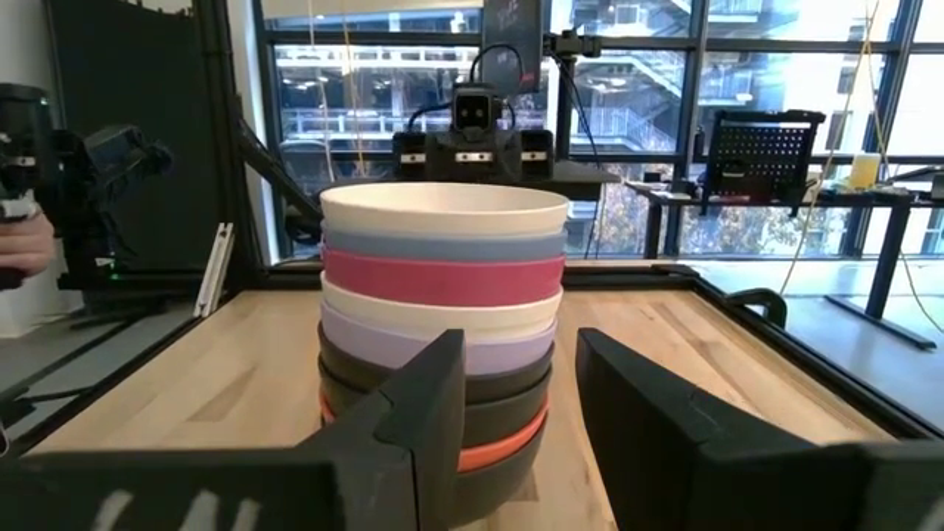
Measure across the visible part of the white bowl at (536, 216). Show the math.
Physical size ≈ 12.4 cm
Opposite edges: (323, 210), (565, 210)
Apparent size = 565 - 323 = 242 px
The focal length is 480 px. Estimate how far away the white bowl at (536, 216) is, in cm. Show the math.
Distance = focal length * physical size / apparent size = 480 * 12.4 / 242 = 24.6 cm
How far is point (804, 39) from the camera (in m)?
3.635
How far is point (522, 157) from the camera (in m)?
0.570
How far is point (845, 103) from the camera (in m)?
3.698
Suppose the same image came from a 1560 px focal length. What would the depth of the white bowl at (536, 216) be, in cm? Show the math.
Distance = focal length * physical size / apparent size = 1560 * 12.4 / 242 = 79.9 cm
